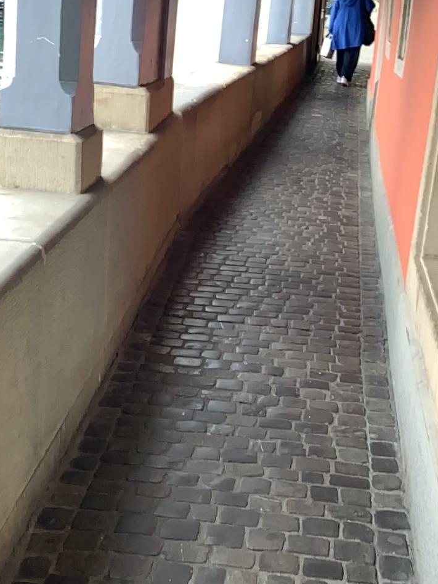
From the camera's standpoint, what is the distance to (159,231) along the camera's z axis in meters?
4.49

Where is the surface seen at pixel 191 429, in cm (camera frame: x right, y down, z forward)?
(-9, 44, 313)

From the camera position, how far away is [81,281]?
2934 millimetres

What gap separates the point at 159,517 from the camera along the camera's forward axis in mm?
2612

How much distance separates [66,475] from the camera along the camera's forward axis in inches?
111

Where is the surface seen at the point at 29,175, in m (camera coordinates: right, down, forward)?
(-0.57, -0.35, 2.96)

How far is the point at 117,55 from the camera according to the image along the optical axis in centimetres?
418

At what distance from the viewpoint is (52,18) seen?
9.55 ft

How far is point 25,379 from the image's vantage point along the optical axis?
2.40 metres

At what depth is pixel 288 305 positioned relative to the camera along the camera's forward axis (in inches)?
170

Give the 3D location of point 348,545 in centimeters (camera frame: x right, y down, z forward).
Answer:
(33, 65, 253)

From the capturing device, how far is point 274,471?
2895 millimetres
